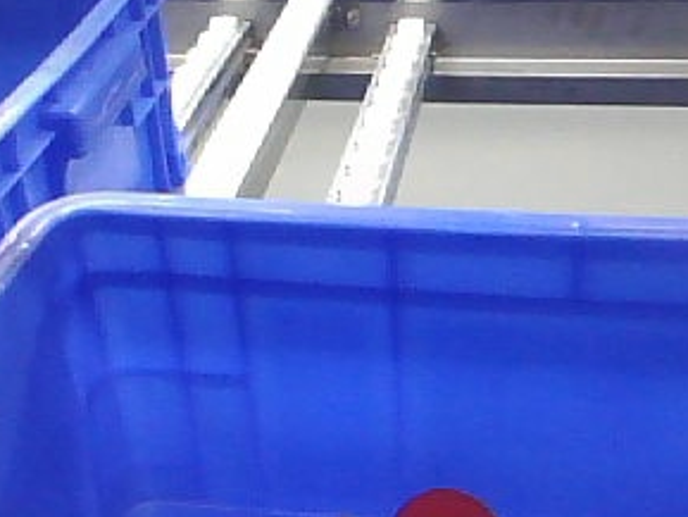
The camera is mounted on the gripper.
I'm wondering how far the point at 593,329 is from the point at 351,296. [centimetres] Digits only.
9.3
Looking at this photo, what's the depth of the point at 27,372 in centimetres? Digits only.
43.6
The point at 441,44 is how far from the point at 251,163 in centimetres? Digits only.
33.3
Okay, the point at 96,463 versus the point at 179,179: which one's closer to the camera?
point at 96,463
